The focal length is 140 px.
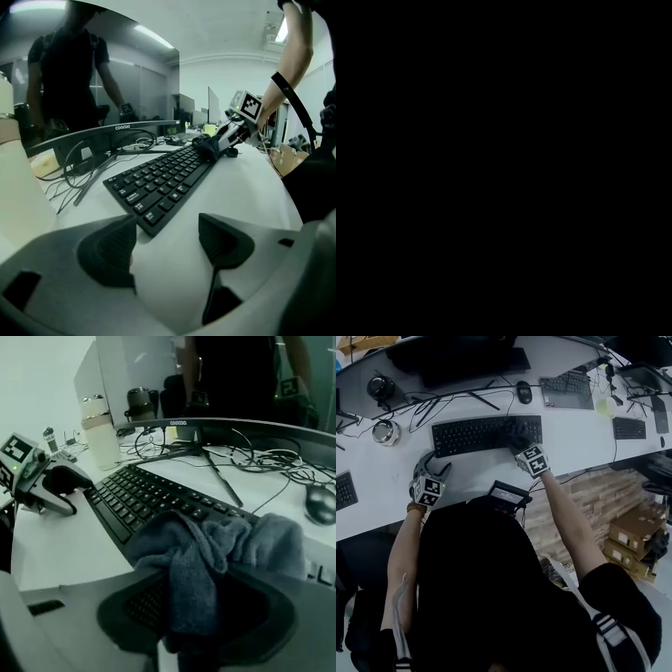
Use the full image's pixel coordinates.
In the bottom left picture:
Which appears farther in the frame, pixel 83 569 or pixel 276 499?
pixel 276 499

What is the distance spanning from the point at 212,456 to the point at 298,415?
0.812ft

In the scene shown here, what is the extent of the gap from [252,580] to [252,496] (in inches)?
6.99

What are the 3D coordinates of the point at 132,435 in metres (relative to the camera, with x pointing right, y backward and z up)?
(-0.199, -0.688, 0.353)

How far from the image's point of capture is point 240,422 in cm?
17.0

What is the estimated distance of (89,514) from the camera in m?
0.246

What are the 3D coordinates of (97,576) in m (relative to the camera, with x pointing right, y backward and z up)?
(-0.085, -0.151, -0.084)

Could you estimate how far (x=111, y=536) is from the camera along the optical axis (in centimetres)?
17.4

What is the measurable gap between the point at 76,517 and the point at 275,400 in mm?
374

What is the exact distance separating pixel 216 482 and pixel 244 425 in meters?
0.114

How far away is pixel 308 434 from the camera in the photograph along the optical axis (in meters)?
0.107

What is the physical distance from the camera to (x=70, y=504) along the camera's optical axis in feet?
0.786

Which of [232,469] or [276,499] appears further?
[232,469]

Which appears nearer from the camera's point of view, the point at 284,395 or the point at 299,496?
the point at 284,395

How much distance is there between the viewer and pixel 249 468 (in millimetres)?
268

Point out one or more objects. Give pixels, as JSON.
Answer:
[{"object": "cloth", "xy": [215, 542]}]

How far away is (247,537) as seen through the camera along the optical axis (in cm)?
9.3

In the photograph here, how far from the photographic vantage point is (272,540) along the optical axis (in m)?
0.085
